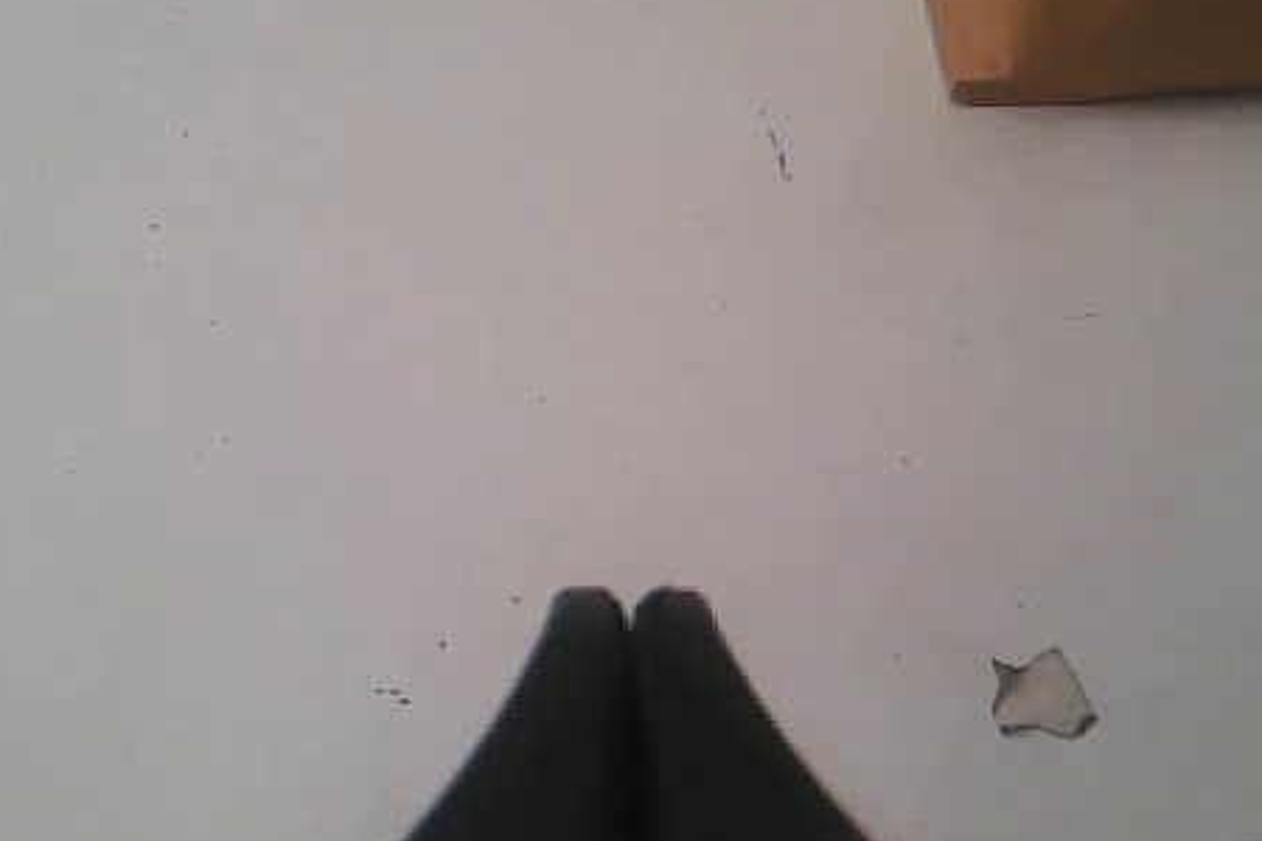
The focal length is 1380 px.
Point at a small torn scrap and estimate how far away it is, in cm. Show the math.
Pixel: (1041, 693)
Edge pixels: (996, 693), (1086, 693)
Size in the image = 1086 − 996 = 90 px
True size ≈ 1.9 cm
Depth = focal length × true size / size in the image = 1380 × 1.9 / 90 = 29.1 cm
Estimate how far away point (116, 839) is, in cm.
29.2
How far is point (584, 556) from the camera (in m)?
0.336
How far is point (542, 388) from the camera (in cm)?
38.3
